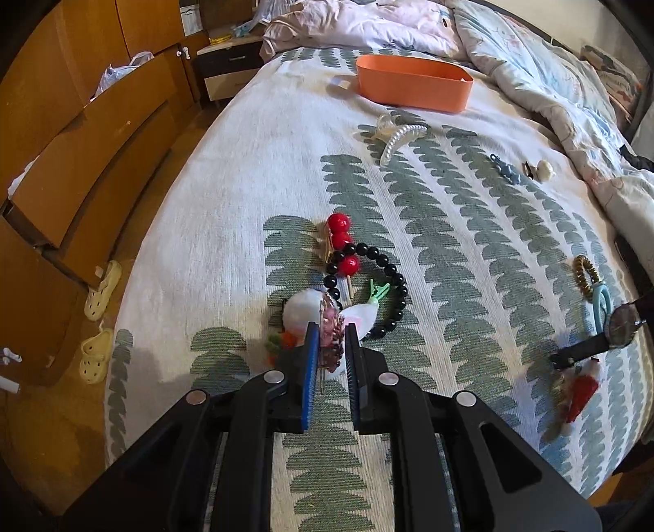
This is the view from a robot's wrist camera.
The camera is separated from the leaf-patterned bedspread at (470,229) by 21cm.
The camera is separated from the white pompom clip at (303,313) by 14cm.
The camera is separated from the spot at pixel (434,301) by 18cm.
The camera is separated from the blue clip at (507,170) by 24cm.
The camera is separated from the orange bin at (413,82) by 29cm.
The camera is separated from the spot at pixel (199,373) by 15cm.
